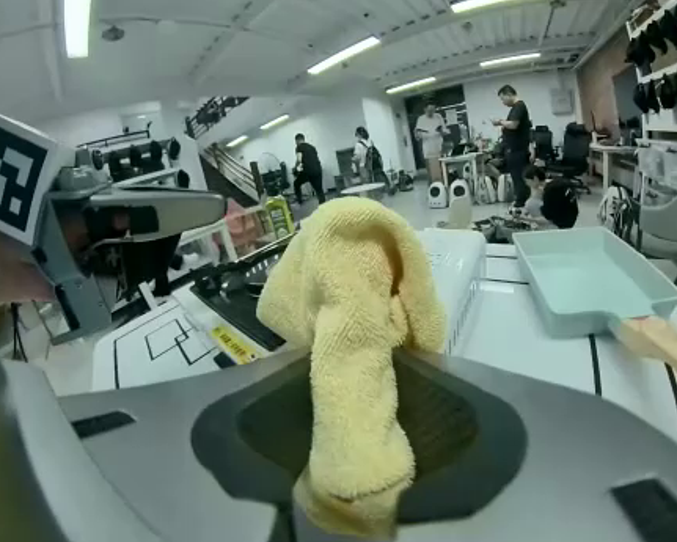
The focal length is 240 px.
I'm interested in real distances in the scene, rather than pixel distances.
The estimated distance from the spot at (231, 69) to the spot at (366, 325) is four hundred sixty-seven centimetres.
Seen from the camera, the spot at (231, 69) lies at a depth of two hundred ninety centimetres.
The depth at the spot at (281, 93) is three hundred ninety-nine centimetres.
